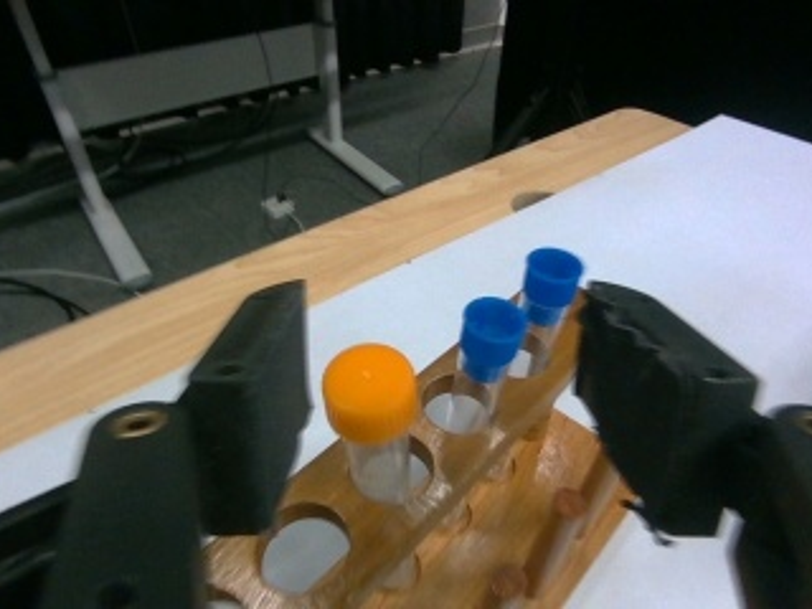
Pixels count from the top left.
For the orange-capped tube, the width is 2 centimeters.
